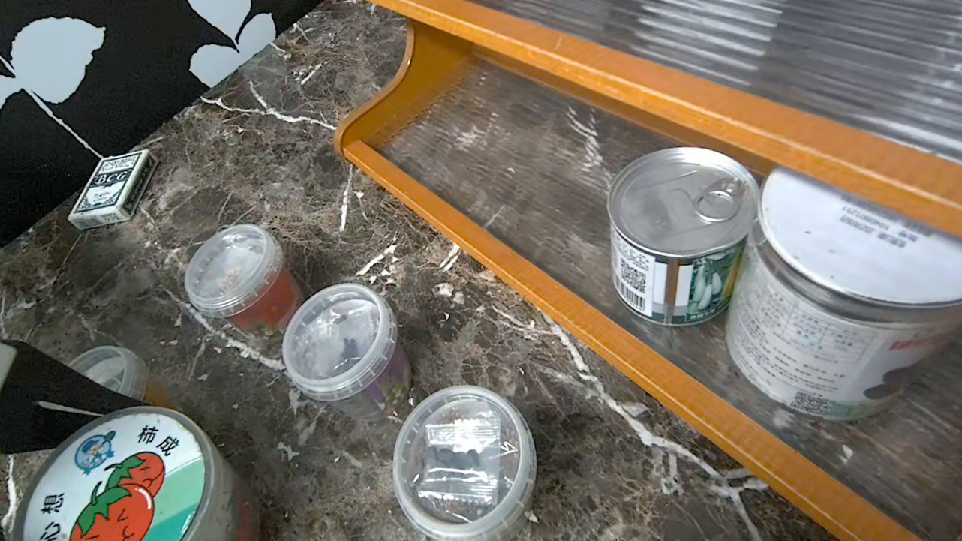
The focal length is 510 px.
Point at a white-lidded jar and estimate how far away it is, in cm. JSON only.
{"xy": [466, 470], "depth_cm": 24.2}
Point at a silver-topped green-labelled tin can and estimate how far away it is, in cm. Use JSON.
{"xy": [686, 195], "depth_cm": 27.2}
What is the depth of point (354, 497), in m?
0.312
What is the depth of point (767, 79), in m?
0.200
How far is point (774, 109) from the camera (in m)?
0.179
